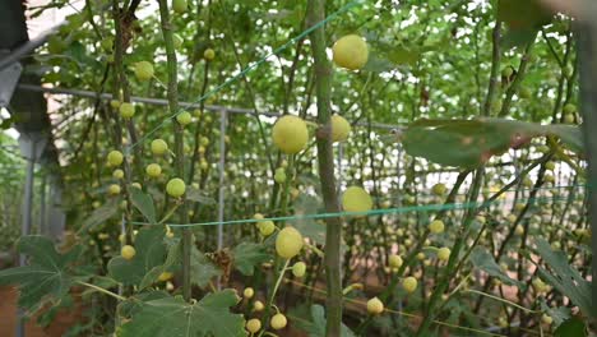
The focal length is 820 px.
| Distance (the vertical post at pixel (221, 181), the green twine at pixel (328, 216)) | 97.7 inches. |
